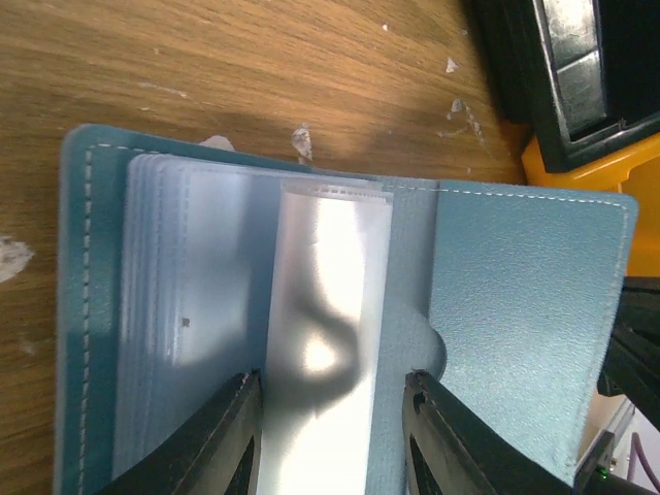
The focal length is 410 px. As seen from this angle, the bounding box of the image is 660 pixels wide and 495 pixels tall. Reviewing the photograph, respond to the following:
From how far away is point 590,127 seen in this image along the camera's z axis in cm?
15.7

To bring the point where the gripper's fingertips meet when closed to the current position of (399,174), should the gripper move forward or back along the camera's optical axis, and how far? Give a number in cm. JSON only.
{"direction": "forward", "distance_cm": 4.6}

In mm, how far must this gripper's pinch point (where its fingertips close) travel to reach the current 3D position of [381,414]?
24

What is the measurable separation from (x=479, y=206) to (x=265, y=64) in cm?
6.2

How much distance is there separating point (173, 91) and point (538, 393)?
0.117 metres

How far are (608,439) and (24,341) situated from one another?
0.622 metres

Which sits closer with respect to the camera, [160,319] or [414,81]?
[160,319]

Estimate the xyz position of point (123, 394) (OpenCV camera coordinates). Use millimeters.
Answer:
(-42, 29, 81)

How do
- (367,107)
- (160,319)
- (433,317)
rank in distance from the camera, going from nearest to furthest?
1. (160,319)
2. (433,317)
3. (367,107)

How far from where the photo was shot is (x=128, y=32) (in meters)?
0.077

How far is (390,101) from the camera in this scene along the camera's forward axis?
133 millimetres

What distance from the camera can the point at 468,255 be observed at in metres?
0.097

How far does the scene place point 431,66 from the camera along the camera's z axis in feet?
0.480

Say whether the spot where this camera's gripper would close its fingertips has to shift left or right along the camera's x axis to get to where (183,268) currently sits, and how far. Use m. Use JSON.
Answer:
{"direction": "left", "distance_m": 0.030}

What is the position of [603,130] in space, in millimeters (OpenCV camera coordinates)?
(107, -47, 155)

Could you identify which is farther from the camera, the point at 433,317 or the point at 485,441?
the point at 433,317

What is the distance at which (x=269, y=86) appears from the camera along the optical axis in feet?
0.328

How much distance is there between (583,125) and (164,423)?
17.5 cm

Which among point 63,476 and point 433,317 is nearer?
point 63,476

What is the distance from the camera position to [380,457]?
11.2 cm

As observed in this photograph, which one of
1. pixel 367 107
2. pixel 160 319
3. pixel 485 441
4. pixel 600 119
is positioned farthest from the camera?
pixel 600 119

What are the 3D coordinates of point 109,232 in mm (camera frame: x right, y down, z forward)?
(-41, -4, 76)

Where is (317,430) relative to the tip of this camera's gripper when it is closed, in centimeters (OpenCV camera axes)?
(-0.3, 0.8, 0.1)

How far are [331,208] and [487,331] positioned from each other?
5.2cm

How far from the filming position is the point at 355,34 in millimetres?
118

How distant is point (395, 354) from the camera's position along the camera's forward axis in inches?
4.27
